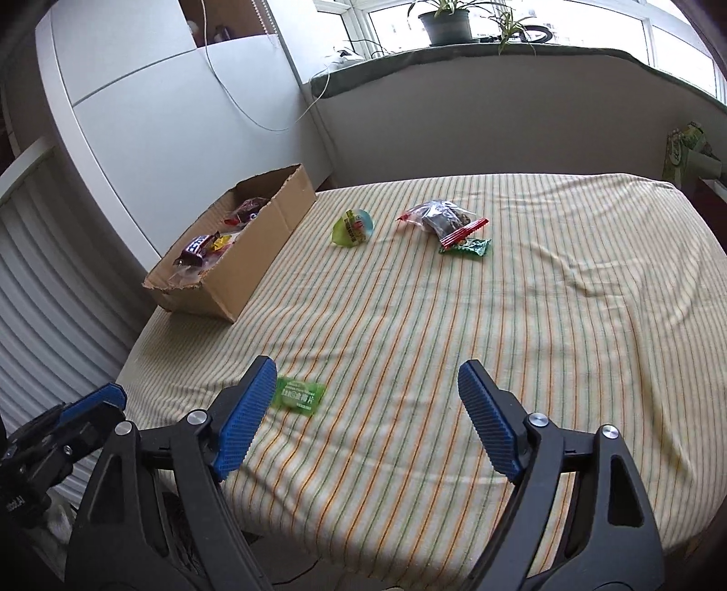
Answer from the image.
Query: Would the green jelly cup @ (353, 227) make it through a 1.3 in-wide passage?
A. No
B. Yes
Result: A
